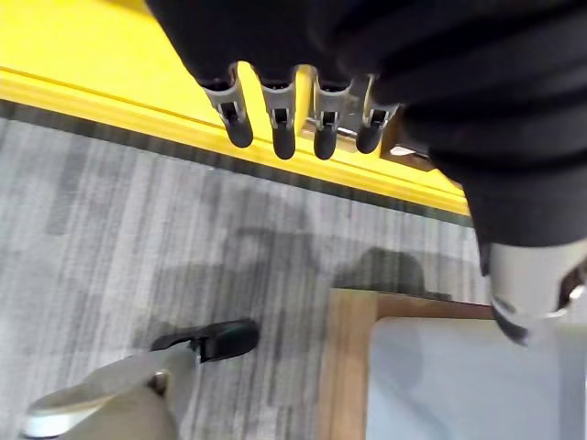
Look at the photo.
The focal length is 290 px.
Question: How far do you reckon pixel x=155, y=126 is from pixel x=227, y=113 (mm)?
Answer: From pixel x=155, y=126 to pixel x=227, y=113 it is 333 millimeters.

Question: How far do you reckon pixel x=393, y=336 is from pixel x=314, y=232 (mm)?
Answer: From pixel x=393, y=336 to pixel x=314, y=232 it is 296 millimeters.

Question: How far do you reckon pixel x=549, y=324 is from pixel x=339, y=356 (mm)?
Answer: From pixel x=549, y=324 to pixel x=339, y=356 it is 571 millimeters.

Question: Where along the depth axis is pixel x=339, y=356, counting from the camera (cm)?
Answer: The camera sees pixel x=339, y=356 at a depth of 60.3 centimeters.

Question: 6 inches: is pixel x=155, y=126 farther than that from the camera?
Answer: yes

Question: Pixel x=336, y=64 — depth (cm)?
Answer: Relative to the camera, pixel x=336, y=64 sits at a depth of 7.4 centimeters.

